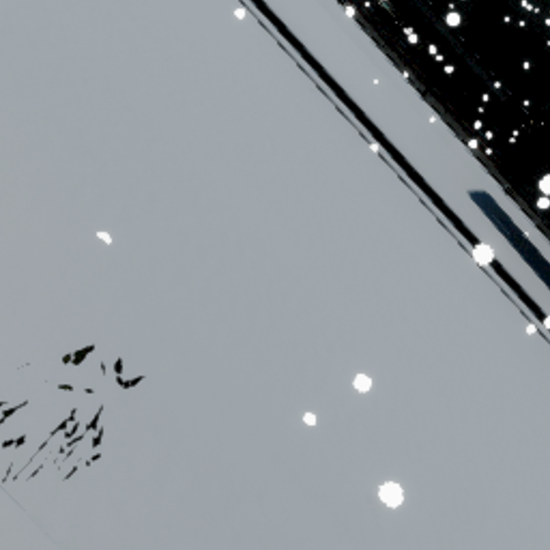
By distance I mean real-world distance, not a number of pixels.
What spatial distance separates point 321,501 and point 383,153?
925 cm

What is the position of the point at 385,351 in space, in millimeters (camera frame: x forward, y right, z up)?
(7183, 1194, -806)

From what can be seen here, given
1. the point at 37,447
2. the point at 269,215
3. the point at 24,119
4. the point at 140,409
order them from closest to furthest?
the point at 37,447, the point at 140,409, the point at 24,119, the point at 269,215

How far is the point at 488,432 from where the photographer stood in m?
7.54

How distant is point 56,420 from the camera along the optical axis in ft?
12.8

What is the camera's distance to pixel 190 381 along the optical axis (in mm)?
4797

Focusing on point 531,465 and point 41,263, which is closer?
point 41,263

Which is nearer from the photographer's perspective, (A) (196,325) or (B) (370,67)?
(A) (196,325)

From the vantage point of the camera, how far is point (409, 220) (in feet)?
37.3

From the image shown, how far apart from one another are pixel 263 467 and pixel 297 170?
17.2 feet

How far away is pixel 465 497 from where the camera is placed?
6139 mm

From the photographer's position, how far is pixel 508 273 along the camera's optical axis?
42.0 feet

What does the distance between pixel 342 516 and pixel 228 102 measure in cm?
593

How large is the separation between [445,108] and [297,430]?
19.7m

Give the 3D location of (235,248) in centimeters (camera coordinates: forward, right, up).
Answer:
(652, -31, 24)

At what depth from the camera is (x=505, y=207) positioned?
20.6m

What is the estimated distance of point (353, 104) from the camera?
526 inches

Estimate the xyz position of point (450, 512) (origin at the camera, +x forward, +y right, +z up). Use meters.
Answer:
(5.79, 1.54, -2.08)

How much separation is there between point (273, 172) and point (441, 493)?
4.35 m

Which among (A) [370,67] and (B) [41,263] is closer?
(B) [41,263]

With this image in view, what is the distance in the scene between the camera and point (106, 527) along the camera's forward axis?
11.8ft

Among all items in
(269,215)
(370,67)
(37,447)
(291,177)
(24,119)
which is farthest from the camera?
(370,67)

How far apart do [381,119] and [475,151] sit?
902 centimetres
